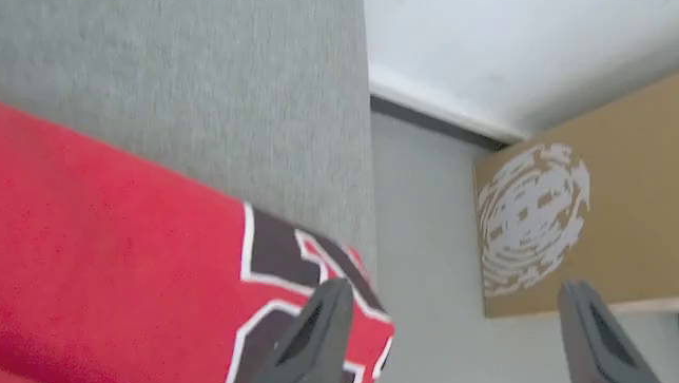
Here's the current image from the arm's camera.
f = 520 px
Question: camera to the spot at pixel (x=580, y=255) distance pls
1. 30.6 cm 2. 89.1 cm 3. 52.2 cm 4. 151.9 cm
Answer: 3.

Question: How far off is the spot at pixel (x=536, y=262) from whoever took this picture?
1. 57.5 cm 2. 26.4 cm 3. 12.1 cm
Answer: 1.

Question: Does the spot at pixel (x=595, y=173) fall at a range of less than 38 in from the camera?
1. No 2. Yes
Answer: 2.

